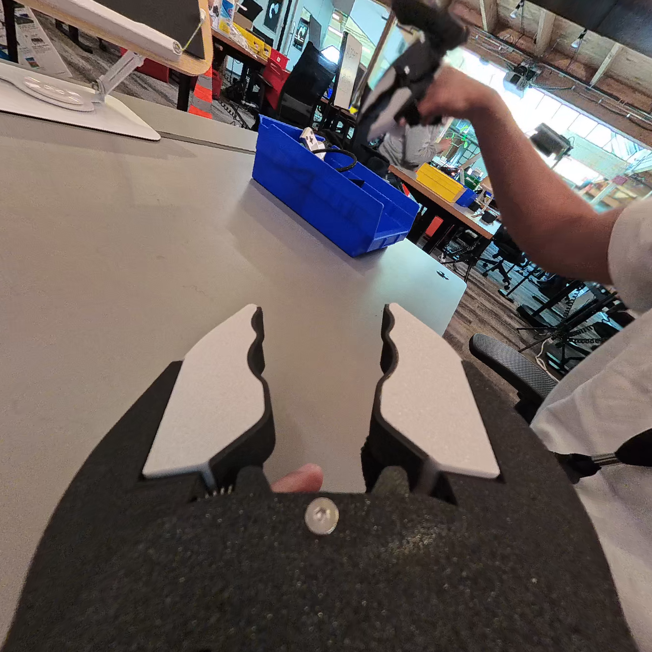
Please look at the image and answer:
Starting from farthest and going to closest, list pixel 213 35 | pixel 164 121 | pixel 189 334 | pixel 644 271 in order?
pixel 213 35, pixel 164 121, pixel 644 271, pixel 189 334

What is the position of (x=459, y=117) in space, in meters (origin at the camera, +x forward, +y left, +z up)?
(0.443, -0.217, 0.338)

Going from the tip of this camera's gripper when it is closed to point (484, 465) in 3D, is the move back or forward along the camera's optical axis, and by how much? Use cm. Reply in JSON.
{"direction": "back", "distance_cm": 8.2}

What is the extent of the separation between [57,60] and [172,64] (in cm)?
207.6

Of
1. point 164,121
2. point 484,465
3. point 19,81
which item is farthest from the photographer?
point 164,121

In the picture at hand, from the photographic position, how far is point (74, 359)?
172 millimetres

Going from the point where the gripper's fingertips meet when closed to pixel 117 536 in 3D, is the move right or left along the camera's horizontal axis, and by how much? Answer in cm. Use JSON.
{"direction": "left", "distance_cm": 3.7}

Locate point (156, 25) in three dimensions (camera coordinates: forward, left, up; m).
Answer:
(0.354, 0.219, 0.389)

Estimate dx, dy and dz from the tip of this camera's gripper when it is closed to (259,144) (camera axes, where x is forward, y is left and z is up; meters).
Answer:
(0.348, 0.118, 0.316)

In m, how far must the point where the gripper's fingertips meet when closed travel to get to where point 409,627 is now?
0.12

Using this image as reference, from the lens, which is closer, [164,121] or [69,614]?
[69,614]

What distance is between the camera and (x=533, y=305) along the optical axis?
3954 mm

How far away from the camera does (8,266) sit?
19.4 centimetres

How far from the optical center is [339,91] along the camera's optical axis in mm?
1649

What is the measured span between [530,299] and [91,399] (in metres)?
5.12

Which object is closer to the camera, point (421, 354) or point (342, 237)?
point (421, 354)

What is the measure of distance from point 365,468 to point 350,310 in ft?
0.66

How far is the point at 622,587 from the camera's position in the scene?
0.18 meters

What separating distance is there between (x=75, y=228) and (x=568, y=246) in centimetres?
58.5

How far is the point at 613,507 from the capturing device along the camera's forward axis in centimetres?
20.7

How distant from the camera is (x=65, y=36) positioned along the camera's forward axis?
288.3 centimetres

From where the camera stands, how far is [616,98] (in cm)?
487.1

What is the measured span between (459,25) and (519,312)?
368.2 centimetres

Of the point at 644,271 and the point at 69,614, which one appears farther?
the point at 644,271

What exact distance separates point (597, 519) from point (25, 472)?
373mm

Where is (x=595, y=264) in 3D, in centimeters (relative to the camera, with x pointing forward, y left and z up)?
(36.8, -36.3, 8.3)

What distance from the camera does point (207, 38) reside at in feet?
1.36
